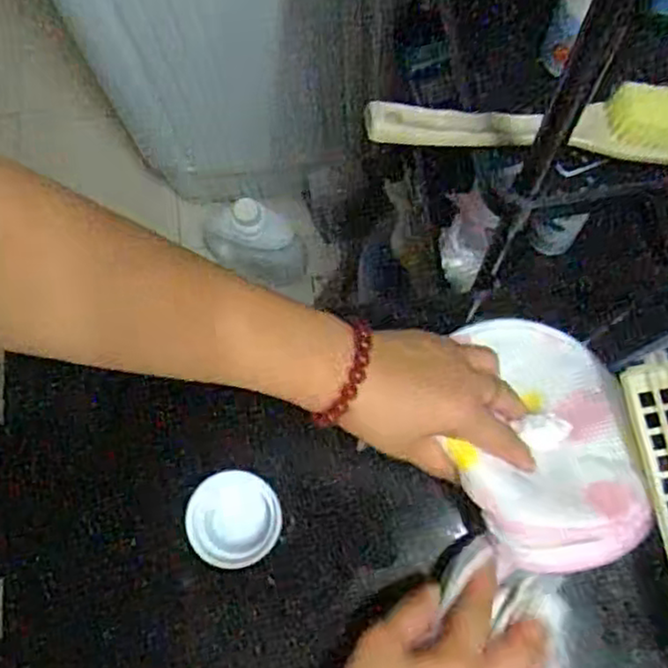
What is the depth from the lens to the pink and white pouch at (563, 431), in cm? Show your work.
Opposite edges: (540, 322), (540, 574)
Actual size parallel to the image plane: about 16.5 cm
Size in the image = 574 - 322 = 252 px
Focal length: about 710 px
Distance = focal length * actual size / size in the image = 710 * 16.5 / 252 = 46.5 cm
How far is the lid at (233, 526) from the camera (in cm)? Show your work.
Opposite edges: (233, 469), (233, 570)
Actual size parallel to the image plane: about 6.6 cm
Size in the image = 570 - 469 = 101 px
Distance = focal length * actual size / size in the image = 710 * 6.6 / 101 = 46.4 cm
